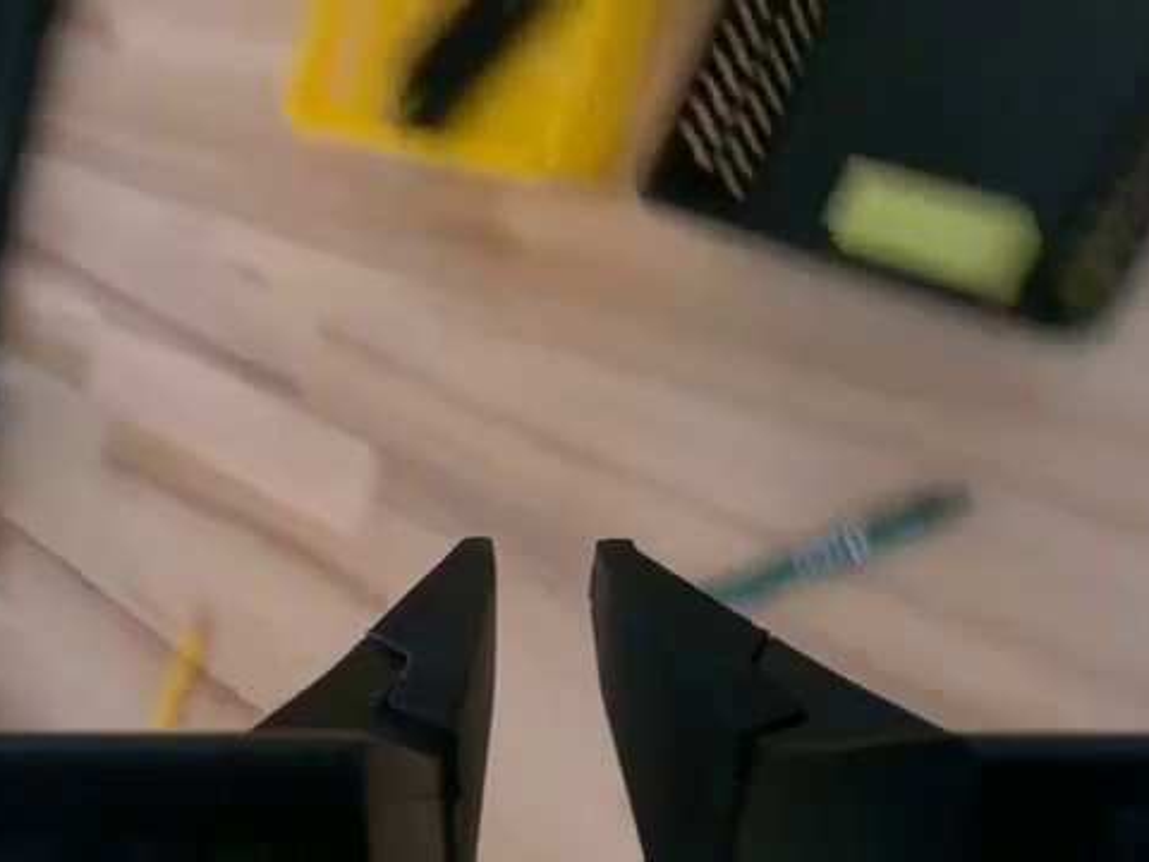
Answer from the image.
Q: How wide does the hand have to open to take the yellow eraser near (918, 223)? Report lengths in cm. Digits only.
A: 3
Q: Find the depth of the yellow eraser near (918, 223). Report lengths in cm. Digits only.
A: 22
